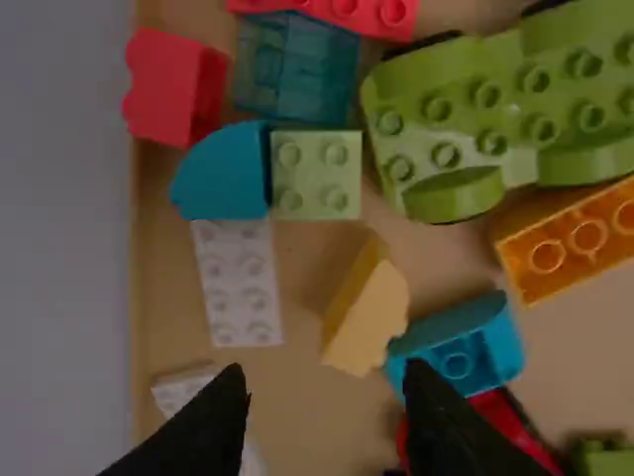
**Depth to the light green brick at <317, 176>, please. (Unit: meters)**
Approx. 0.140 m.

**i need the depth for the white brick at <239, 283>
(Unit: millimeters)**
Approx. 168 mm.

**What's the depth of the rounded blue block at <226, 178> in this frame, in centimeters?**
Approx. 13.0 cm.

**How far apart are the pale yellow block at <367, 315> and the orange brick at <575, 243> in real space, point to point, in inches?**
Approx. 3.3 in.

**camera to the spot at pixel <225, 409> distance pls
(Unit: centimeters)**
Approx. 7.5 cm.

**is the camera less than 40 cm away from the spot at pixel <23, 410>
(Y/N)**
Y.

